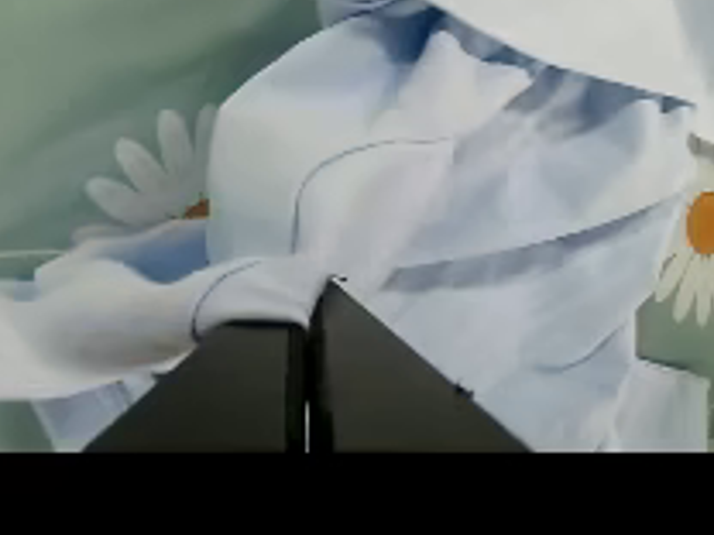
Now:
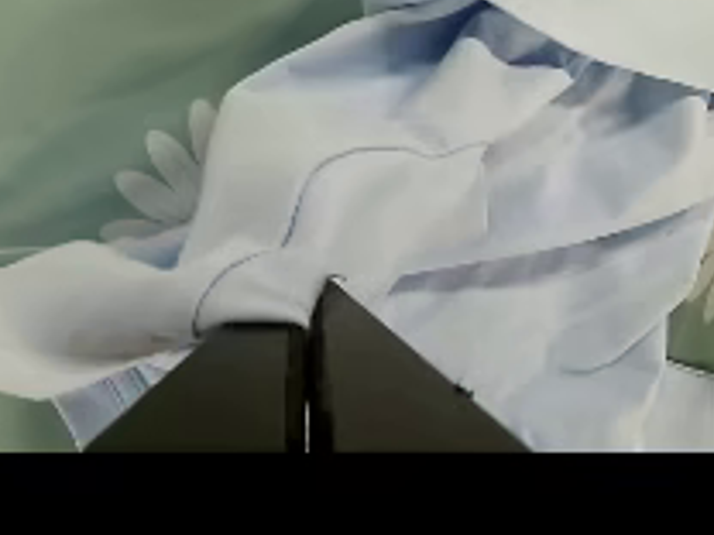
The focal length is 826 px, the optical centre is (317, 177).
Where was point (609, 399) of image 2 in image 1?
[580, 396]
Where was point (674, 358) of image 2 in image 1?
[643, 355]
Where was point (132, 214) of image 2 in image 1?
[103, 218]
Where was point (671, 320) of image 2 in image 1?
[638, 317]
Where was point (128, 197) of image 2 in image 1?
[99, 203]
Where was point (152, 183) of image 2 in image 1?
[122, 190]
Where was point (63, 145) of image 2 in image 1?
[35, 155]
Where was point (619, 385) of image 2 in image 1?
[589, 383]
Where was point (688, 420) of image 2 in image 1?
[662, 418]
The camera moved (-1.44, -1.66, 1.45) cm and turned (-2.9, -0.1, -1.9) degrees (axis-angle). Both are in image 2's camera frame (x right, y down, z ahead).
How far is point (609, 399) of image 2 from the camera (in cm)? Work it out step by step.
Same point in image 1: (580, 396)
Lens distortion: small
With the camera's turn undone = (580, 396) rotated by (2.9, 0.1, 1.9) degrees = (572, 360)
Shift in y = 360 − 399 = -39 px
Pixels from centre = 360 − 177 = 183 px
Depth = (focal length × move down − pixels from centre × move ahead) ÷ shift = (826 × (-1.66) − 183 × 1.45) ÷ (-39) = (-1371.16 − 265.35) ÷ (-39) = -1636.51 ÷ (-39) = 42.0 cm
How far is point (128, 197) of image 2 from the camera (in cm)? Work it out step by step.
Same point in image 1: (99, 203)
Lens distortion: small
With the camera's turn undone = (99, 203) rotated by (2.9, 0.1, 1.9) degrees = (101, 154)
Shift in y = 154 − 197 = -43 px
Pixels from centre = 154 − 177 = -23 px
Depth = (focal length × move down − pixels from centre × move ahead) ÷ shift = (826 × (-1.66) − (-23) × 1.45) ÷ (-43) = (-1371.16 − (-33.35)) ÷ (-43) = -1337.81 ÷ (-43) = 31.1 cm
